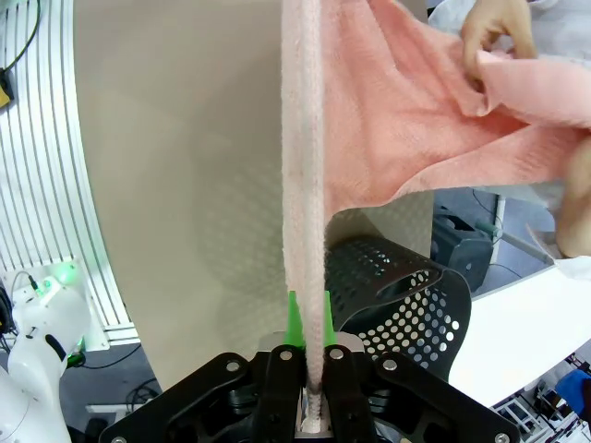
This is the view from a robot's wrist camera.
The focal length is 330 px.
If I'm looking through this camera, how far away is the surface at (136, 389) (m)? 1.769 m.
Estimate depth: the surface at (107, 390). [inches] It's about 68.3 in away.
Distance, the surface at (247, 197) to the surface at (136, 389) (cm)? I'd say 188.9 cm.
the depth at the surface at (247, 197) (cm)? 52.6 cm or so.
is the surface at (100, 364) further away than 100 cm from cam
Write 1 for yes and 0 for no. 1
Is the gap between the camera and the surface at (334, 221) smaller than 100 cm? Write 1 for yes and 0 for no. 1
